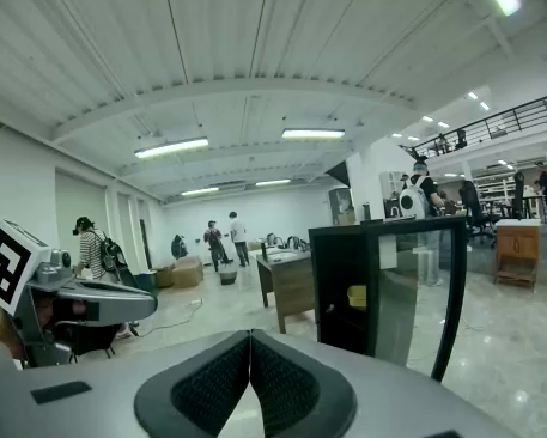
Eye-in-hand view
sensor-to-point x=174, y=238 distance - 15.9 ft
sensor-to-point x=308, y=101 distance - 8.7 ft
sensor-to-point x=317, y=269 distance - 2.9 ft
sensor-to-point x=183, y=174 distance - 14.5 ft
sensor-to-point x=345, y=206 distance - 18.8 ft
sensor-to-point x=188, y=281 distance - 12.2 ft
